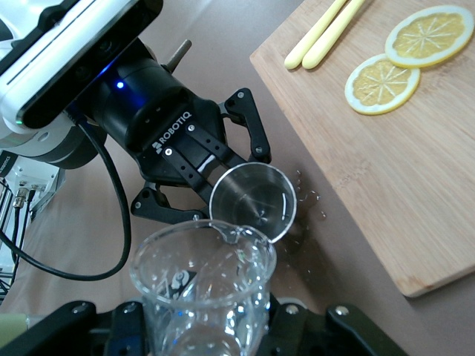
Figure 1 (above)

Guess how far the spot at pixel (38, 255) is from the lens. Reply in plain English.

The camera depth at the spot at pixel (38, 255) is 0.736 metres.

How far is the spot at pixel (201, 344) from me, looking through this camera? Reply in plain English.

The spot at pixel (201, 344) has a depth from the camera of 0.099 metres.

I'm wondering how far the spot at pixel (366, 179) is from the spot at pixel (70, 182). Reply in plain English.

The spot at pixel (70, 182) and the spot at pixel (366, 179) sit about 0.786 metres from each other.

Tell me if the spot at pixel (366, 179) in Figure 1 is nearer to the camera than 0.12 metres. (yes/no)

No

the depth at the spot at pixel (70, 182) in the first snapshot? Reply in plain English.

In camera coordinates, the spot at pixel (70, 182) in the first snapshot has a depth of 0.774 metres.

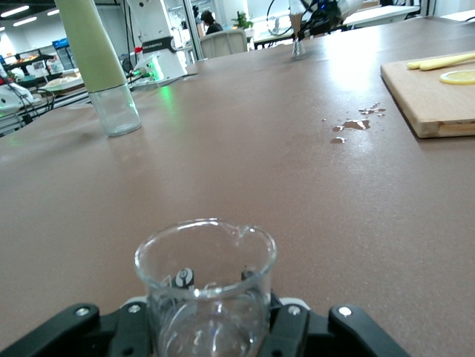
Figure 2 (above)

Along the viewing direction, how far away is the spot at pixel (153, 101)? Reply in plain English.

Relative to the camera, the spot at pixel (153, 101) sits at a depth of 0.777 metres.

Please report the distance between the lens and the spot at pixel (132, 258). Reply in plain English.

Along the camera's viewing axis, the spot at pixel (132, 258) is 0.209 metres out.

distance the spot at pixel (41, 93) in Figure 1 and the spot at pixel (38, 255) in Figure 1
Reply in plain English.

The distance of the spot at pixel (41, 93) in Figure 1 from the spot at pixel (38, 255) in Figure 1 is about 0.764 metres.

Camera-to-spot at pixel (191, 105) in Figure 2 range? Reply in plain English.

The range from the camera to the spot at pixel (191, 105) in Figure 2 is 0.642 metres.

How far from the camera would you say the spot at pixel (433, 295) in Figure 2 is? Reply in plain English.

The depth of the spot at pixel (433, 295) in Figure 2 is 0.138 metres.

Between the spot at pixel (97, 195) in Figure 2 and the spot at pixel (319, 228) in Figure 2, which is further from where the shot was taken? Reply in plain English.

Checking the spot at pixel (319, 228) in Figure 2 against the spot at pixel (97, 195) in Figure 2, the farther from the camera turns out to be the spot at pixel (97, 195) in Figure 2.

